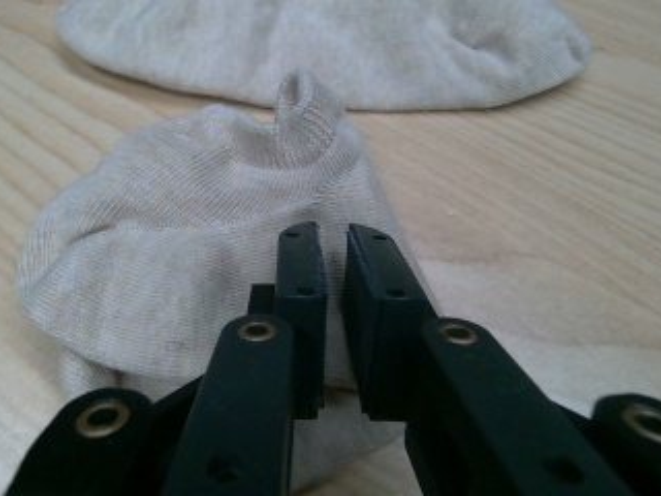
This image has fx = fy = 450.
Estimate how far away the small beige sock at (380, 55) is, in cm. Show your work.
Actual size: about 16.4 cm
Opposite edges: (79, 55), (587, 55)
Apparent size = 587 - 79 = 508 px
Distance from the camera = focal length * actual size / apparent size = 450 * 16.4 / 508 = 14.5 cm
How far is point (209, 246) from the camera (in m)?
0.097
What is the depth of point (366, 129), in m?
0.140
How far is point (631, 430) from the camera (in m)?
0.055
